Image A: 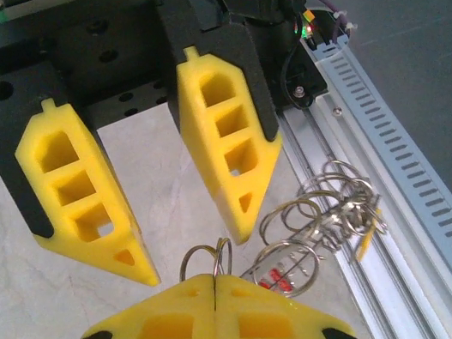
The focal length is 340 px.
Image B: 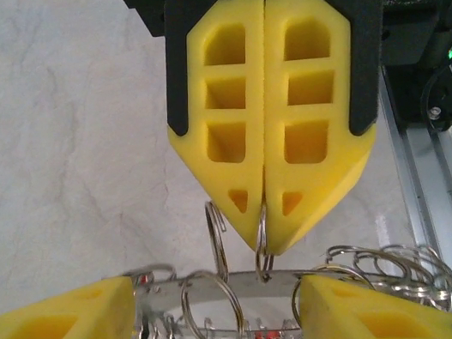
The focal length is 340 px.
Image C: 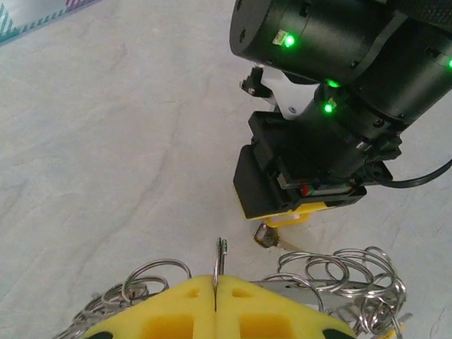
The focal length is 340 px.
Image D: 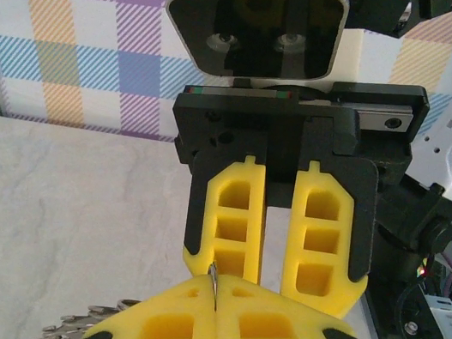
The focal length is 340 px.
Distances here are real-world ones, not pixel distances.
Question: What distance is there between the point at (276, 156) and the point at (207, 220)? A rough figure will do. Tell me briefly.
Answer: I get 4 centimetres.

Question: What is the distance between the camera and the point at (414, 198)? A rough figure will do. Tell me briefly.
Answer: Roughly 37 centimetres from the viewpoint.

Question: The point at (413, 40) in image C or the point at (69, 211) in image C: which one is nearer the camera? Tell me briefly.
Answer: Going with the point at (413, 40) in image C.

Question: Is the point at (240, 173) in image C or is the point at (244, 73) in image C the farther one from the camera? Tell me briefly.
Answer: That would be the point at (244, 73) in image C.

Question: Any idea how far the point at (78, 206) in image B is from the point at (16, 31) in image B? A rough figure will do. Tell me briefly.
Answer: ~40 centimetres

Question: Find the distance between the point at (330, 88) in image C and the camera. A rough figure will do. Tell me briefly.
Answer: It's about 20 centimetres away.

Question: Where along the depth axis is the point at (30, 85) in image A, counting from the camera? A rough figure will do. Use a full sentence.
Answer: The camera is 9 centimetres from the point at (30, 85) in image A.

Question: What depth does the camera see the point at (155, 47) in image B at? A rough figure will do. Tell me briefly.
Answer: It's roughly 49 centimetres from the lens.

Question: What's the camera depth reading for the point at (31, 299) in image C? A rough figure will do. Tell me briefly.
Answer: It's about 29 centimetres away.

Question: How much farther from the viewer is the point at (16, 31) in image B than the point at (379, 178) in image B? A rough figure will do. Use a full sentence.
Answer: The point at (16, 31) in image B sits 22 centimetres further back.

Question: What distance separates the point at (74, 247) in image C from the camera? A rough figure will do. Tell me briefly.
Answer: 32 centimetres.

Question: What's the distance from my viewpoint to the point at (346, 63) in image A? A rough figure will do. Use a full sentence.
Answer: The point at (346, 63) in image A sits about 43 centimetres away.

